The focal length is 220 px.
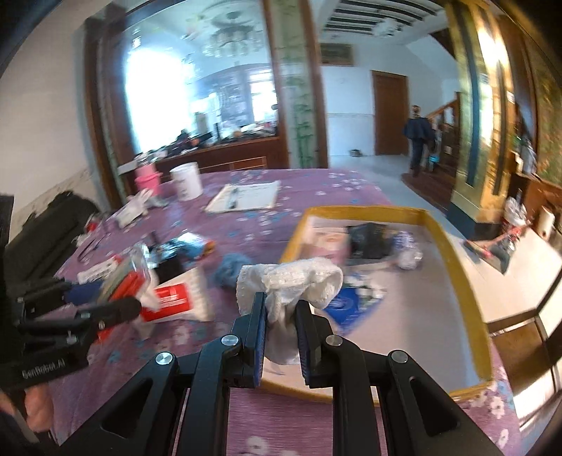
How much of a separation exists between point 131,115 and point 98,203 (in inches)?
32.38

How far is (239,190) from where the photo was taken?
631 mm

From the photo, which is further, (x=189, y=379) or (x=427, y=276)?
(x=427, y=276)

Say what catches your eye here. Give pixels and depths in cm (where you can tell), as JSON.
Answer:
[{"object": "white cloth", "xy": [292, 284], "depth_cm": 11.9}, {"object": "purple tablecloth", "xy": [299, 196], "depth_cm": 55.8}, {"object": "pink bottle", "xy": [148, 177], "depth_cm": 61.1}, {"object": "crumpled clear wrap", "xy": [407, 254]}]

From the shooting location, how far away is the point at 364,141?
4.137 meters

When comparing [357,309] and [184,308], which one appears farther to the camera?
[184,308]

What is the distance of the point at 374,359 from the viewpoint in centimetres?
6.9

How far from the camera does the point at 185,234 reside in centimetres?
41.0

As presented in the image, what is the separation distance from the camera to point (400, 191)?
2.472m

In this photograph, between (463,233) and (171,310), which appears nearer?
(171,310)

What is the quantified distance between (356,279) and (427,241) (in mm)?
175

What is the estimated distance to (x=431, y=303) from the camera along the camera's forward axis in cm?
20.7

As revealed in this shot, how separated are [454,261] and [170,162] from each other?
4.858ft

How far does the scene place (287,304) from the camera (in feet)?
0.364

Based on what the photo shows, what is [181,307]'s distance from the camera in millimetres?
239

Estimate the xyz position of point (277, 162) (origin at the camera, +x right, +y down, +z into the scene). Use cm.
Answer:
(0.0, -49.5, 127.9)

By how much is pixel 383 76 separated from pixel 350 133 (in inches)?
66.51

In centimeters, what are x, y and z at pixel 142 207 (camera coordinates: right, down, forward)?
(-42.3, -10.8, 57.6)
